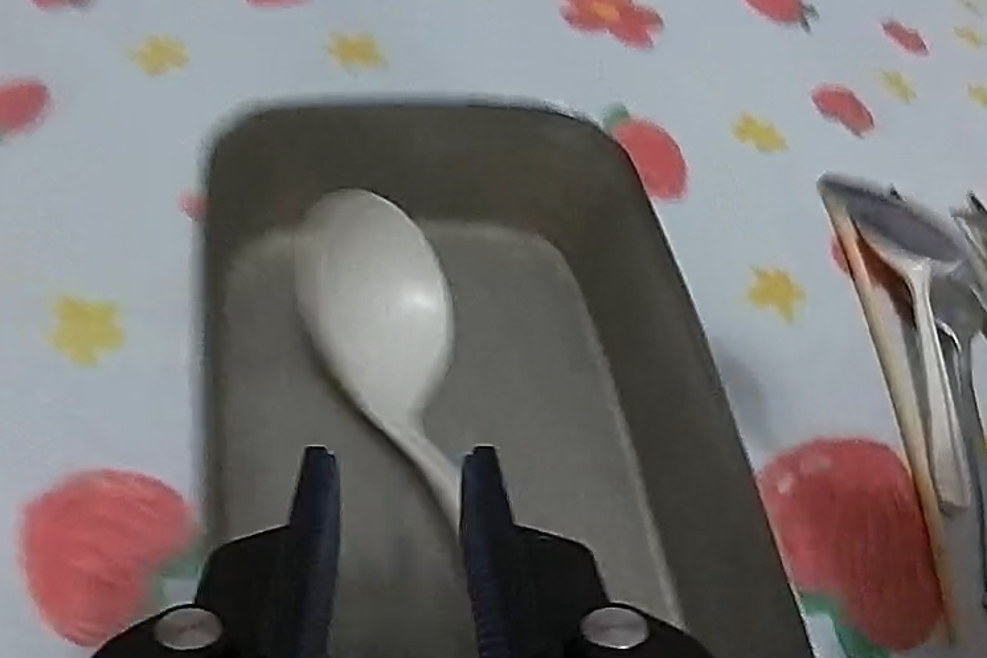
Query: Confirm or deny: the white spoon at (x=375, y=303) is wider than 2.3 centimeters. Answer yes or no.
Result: yes
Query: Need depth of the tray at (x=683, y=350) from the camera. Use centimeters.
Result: 20.1 centimeters
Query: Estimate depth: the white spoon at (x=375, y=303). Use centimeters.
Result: 22.4 centimeters
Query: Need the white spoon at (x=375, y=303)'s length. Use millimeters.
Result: 100 millimeters
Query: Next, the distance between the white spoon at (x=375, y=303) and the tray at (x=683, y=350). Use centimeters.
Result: 8.4 centimeters
